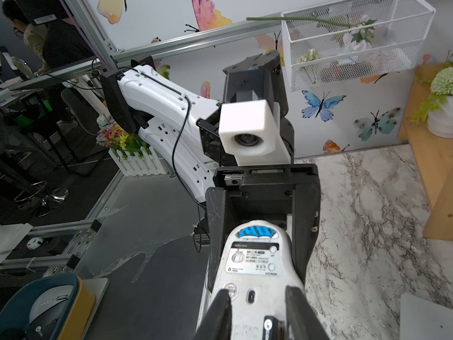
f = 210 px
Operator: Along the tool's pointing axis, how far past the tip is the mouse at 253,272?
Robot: Approximately 3.8 cm
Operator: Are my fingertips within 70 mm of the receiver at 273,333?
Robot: Yes
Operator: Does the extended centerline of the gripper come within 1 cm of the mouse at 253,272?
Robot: No
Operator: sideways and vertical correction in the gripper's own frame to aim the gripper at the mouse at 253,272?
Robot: Left by 0.1 cm, then down by 2.5 cm
